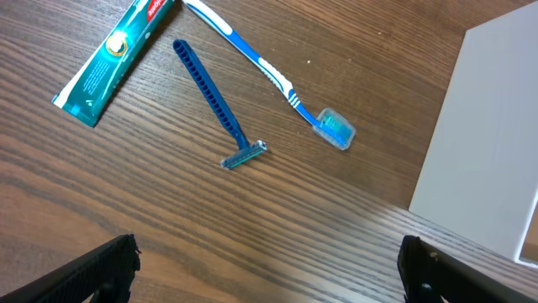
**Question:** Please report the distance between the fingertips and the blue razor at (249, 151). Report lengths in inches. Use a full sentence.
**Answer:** Right now, the blue razor at (249, 151) is 5.4 in from the gripper tips.

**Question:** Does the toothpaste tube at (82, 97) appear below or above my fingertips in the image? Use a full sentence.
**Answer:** The toothpaste tube at (82, 97) appears above the fingertips in the image.

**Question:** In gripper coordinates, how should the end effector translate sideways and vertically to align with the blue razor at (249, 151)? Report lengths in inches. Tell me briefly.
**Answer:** Move 0.7 in left and 1.1 in down.

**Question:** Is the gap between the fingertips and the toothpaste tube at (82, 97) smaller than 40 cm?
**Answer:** yes

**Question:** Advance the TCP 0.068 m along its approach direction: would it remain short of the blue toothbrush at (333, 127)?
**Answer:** yes

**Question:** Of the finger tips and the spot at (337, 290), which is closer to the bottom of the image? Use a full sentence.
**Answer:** The spot at (337, 290) is closer to the bottom edge than the finger tips.

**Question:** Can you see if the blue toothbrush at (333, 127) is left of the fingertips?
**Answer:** no

